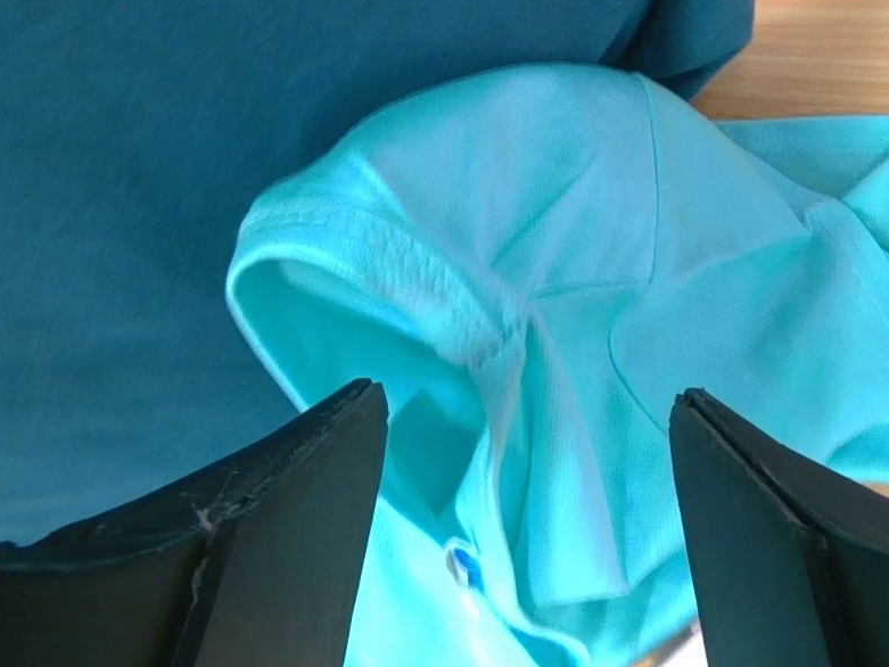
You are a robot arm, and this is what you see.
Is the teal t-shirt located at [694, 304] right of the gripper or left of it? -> Right
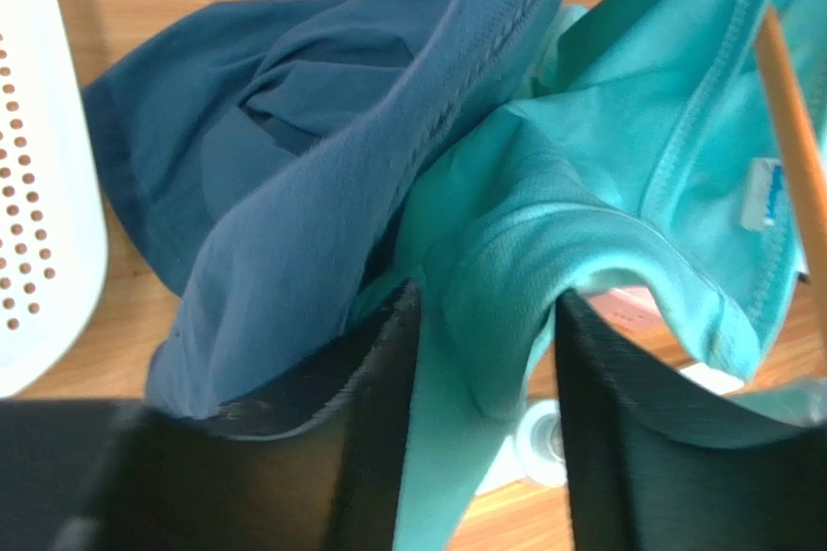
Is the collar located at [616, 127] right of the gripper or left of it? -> Right
